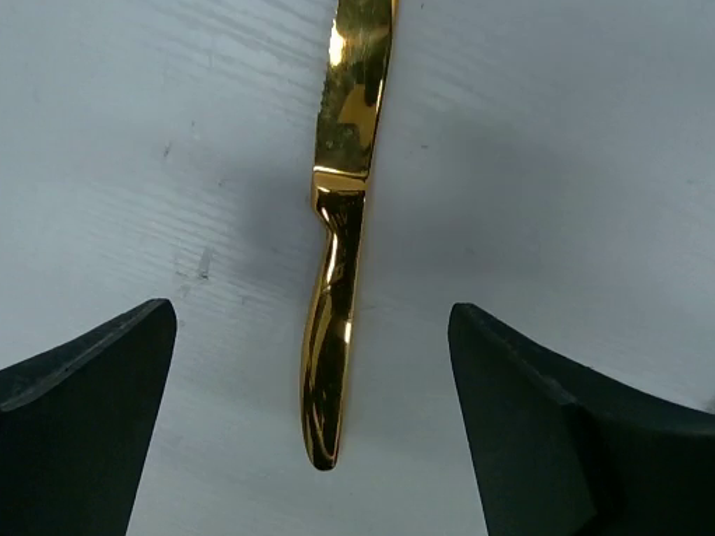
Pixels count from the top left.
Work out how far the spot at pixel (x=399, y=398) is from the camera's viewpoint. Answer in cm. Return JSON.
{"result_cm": 20.8}
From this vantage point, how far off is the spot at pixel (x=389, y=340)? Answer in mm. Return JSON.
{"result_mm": 200}
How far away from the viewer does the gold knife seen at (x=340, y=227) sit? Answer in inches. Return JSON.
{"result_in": 7.2}
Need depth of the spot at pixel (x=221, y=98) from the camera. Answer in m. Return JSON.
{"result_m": 0.173}
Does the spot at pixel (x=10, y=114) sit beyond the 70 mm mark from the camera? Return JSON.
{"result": true}
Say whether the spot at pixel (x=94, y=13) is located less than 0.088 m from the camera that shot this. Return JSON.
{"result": false}
